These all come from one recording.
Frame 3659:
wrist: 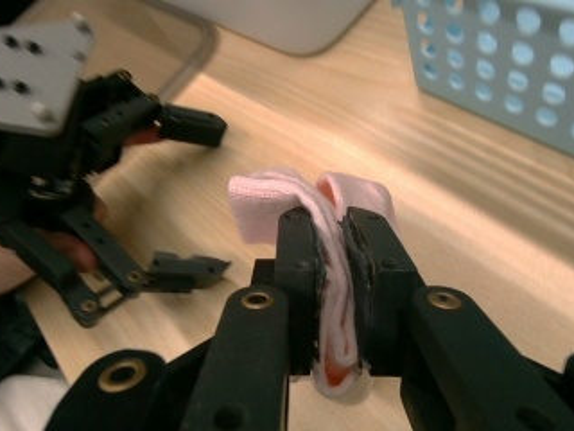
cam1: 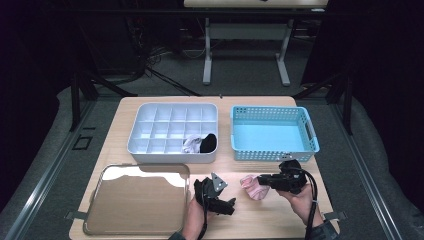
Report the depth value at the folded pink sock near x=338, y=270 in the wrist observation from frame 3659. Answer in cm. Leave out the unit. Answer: 9.2
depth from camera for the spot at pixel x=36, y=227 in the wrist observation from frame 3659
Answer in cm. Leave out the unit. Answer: 18.6
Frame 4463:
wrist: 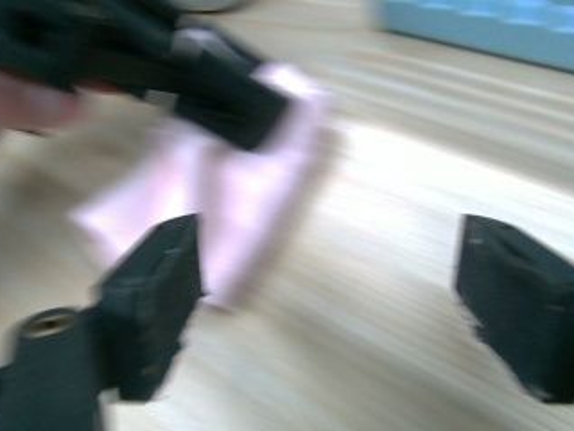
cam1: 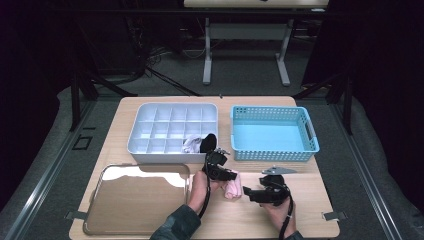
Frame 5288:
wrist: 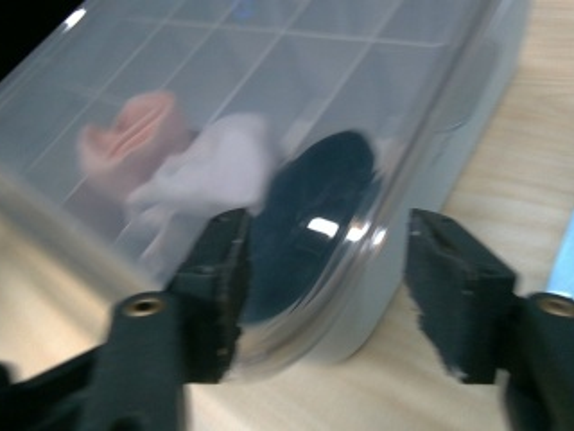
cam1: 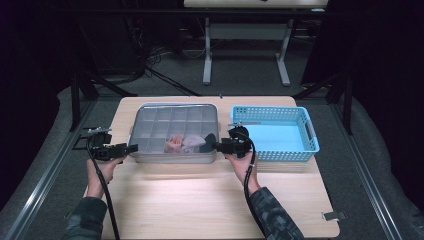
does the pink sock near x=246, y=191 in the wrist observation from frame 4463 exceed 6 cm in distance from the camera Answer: yep
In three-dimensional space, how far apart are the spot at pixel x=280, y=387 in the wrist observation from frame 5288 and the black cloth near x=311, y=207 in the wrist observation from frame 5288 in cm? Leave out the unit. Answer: 10.0
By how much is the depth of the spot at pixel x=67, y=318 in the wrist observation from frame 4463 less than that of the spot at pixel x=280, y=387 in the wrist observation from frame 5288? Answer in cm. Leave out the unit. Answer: 12.0
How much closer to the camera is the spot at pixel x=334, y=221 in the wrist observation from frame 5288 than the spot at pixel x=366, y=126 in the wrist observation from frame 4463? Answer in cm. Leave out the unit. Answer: 2.8
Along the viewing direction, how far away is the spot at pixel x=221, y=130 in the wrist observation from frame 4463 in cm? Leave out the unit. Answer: 13.4
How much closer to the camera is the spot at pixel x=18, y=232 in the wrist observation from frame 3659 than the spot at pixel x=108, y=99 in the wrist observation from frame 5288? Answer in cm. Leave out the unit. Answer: 11.0
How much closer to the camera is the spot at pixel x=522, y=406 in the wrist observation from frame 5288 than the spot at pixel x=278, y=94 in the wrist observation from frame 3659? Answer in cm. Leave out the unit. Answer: 19.9
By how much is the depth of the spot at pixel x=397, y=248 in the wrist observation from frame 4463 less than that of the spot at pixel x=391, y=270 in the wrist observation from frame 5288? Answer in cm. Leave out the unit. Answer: 3.3
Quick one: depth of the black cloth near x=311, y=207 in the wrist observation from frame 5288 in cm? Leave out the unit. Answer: 12.9
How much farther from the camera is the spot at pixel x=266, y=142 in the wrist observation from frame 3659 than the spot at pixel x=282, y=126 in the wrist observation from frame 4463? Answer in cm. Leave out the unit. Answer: 11.0
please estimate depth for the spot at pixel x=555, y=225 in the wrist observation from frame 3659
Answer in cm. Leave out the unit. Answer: 16.8
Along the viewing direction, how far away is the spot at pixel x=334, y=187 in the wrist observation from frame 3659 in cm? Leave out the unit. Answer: 12.6
